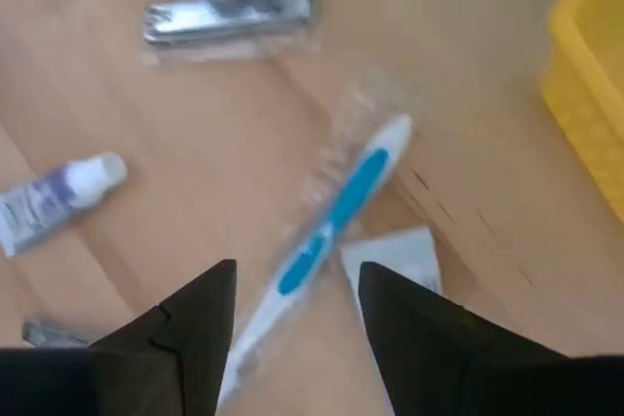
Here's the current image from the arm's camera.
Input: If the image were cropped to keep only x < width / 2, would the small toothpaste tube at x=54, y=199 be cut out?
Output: no
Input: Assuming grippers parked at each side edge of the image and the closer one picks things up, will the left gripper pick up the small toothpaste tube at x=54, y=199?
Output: yes
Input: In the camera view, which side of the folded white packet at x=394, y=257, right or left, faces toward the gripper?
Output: left
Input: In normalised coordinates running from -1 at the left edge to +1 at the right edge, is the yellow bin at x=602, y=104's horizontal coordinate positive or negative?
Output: positive
